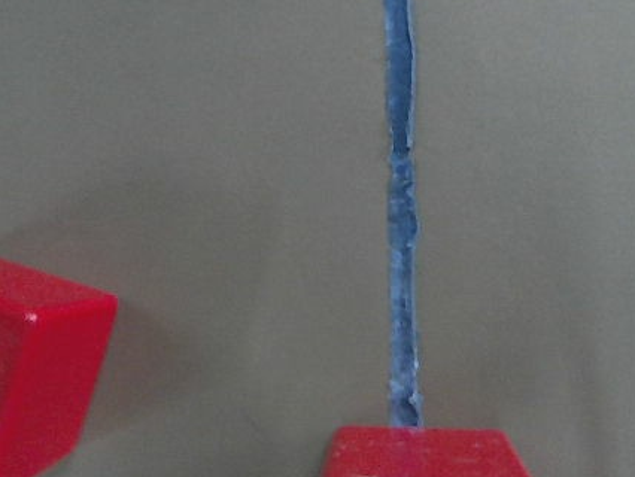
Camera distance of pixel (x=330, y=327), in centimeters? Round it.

21 cm

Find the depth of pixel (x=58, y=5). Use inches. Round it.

9 in

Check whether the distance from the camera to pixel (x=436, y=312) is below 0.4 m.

yes

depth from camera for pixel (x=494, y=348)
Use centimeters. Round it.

20 cm

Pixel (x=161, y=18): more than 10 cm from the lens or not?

yes

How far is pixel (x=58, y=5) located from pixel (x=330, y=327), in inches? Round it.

5 in

